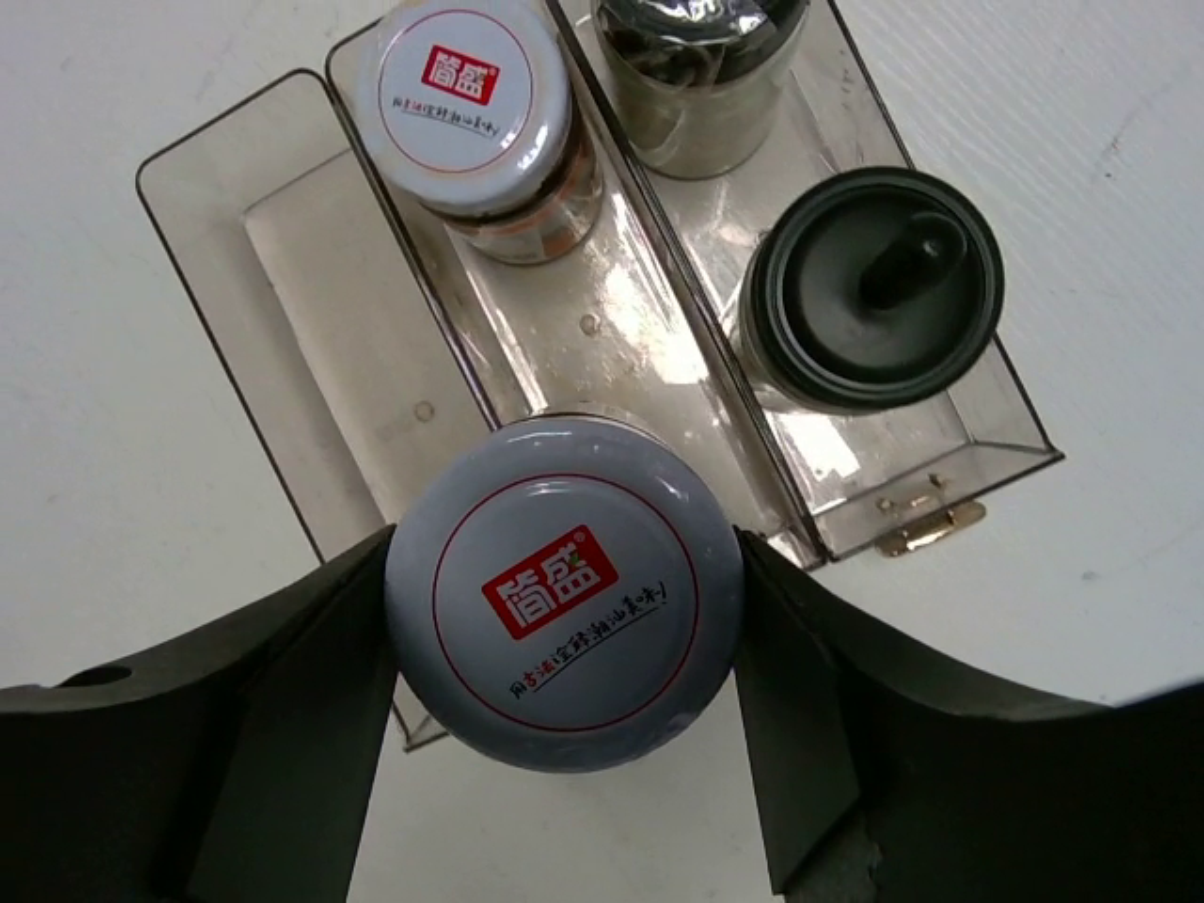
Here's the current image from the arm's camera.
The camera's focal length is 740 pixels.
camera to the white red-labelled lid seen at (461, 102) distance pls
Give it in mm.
The depth is 203 millimetres.
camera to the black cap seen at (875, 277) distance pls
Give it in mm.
The depth is 170 millimetres.
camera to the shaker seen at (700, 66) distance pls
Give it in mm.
The depth is 194 millimetres.
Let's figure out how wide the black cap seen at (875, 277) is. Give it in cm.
About 6.2 centimetres.
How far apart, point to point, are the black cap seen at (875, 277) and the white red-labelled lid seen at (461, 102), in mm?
Looks like 122 millimetres.
